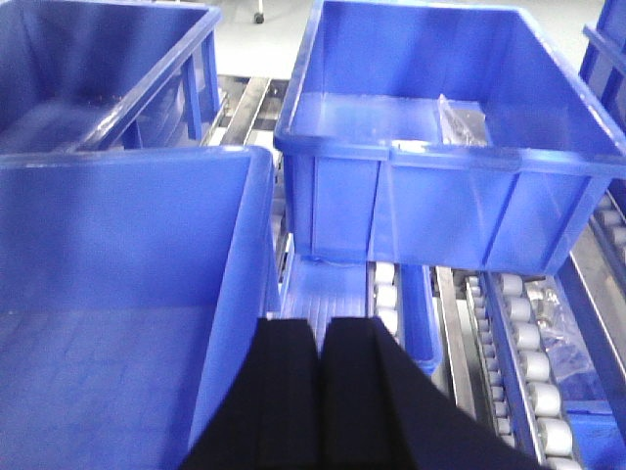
please estimate depth for the point at x=234, y=152
Give it in cm. Digits only. 36.8
i need the depth for the point at x=92, y=329
Give it in cm. Digits only. 44.8
Check: the point at x=361, y=19 nearer than 53cm to camera? No
Estimate how far from the lens the point at x=46, y=420 is. Give it in cm. Digits only. 38.7
